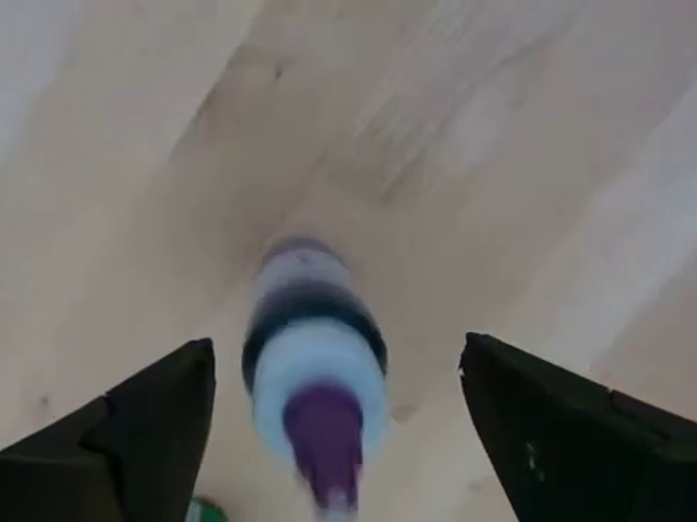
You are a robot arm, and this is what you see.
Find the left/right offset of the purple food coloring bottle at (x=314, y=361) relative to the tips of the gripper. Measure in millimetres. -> Close to 6 mm left.
